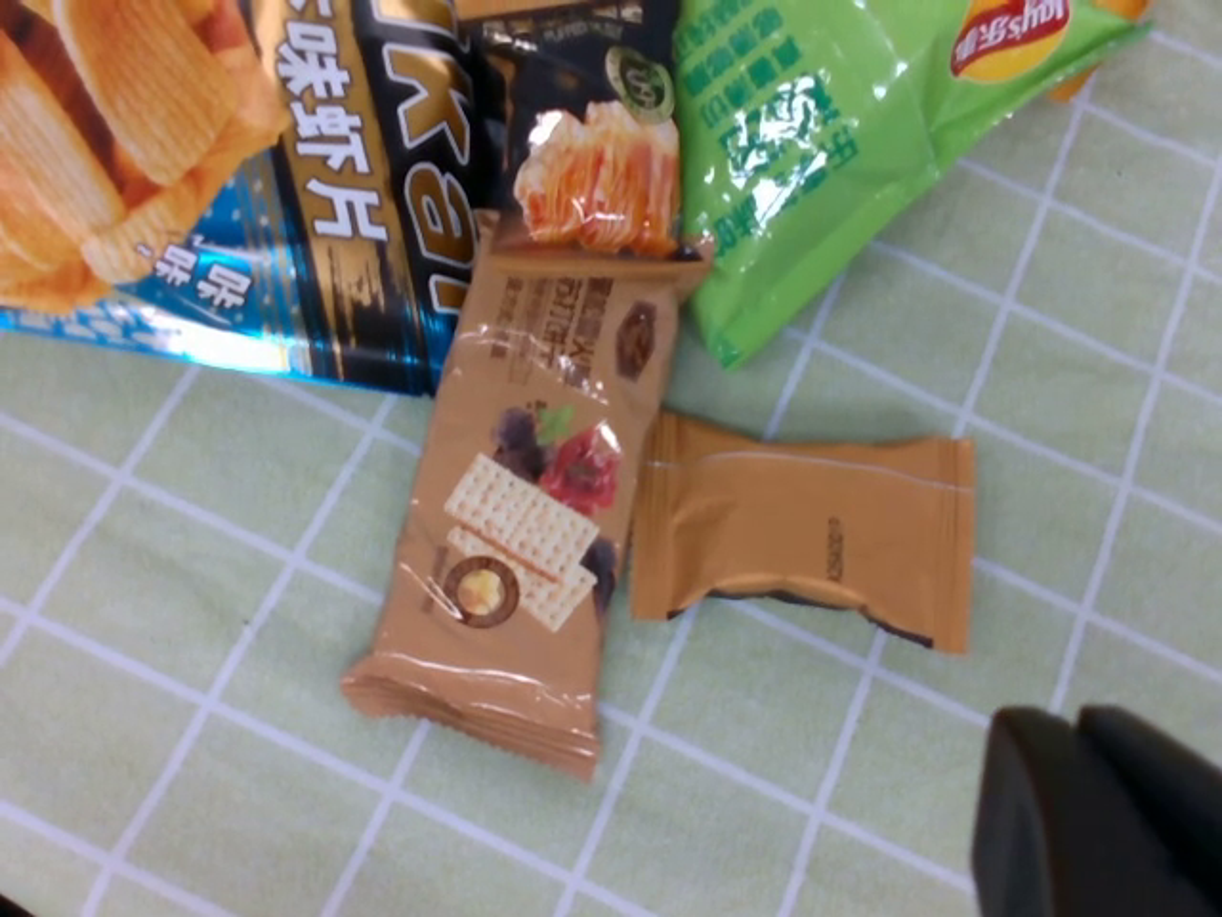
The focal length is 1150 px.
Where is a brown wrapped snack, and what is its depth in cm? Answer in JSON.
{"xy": [802, 533], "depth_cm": 27.6}
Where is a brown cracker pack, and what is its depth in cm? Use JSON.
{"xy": [526, 516], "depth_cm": 27.1}
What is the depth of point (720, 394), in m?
0.310
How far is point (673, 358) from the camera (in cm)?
31.1
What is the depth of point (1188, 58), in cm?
37.4
